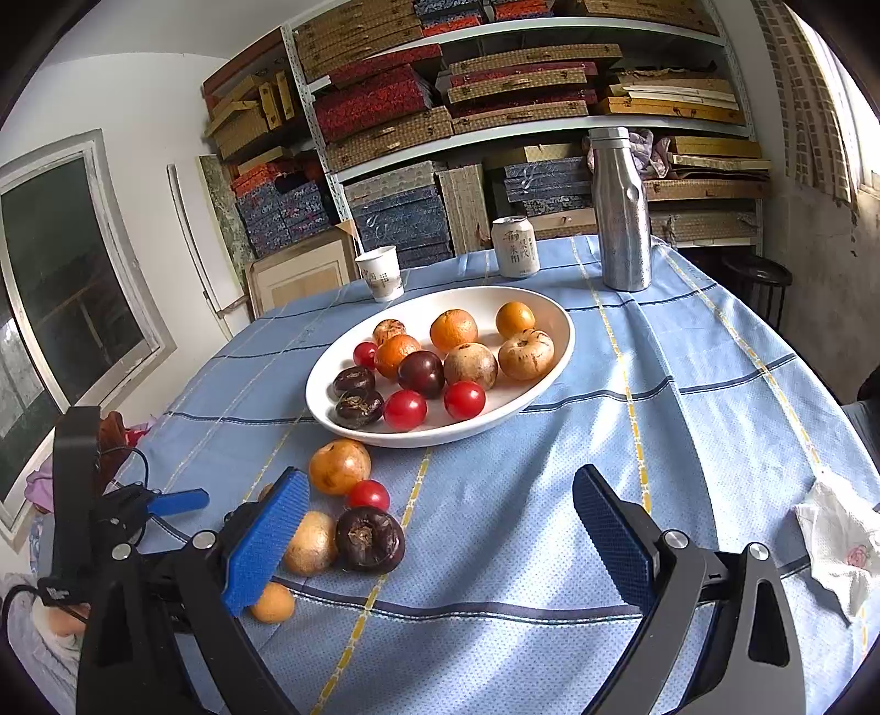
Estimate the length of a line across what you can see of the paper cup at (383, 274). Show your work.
True span ≈ 6.0 cm
Opposite edges: (365, 280), (400, 270)
Span in pixels = √((400 - 365)² + (280 - 270)²) = 36 px
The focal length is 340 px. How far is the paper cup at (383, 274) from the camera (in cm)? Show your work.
Distance = focal length · true span / span in pixels = 340 · 6.0 / 36 = 56.7 cm
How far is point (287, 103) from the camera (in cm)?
108.0
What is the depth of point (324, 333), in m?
0.53
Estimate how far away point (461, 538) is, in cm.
18.6
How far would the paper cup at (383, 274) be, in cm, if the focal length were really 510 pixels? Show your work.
Distance = focal length · true span / span in pixels = 510 · 6.0 / 36 = 85.0 cm
